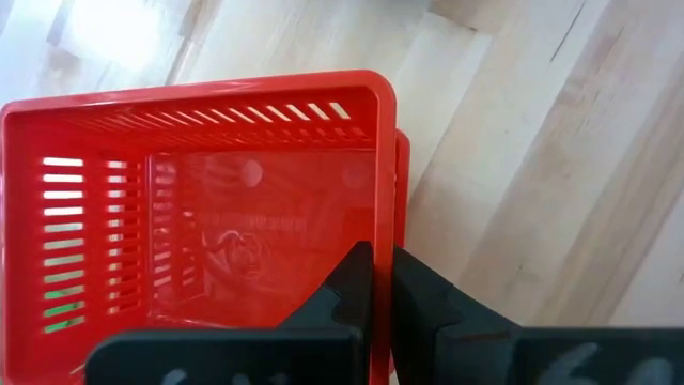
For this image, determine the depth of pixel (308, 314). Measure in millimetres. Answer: 62 millimetres, roughly.
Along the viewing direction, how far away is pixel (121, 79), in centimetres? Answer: 25.9 centimetres.
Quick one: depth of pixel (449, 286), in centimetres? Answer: 7.5 centimetres from the camera.
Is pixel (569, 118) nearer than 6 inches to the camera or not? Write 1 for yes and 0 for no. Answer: 0
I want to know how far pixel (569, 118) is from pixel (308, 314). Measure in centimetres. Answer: Looks like 20.1 centimetres.
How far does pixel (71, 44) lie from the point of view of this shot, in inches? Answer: I'd say 10.4 inches.
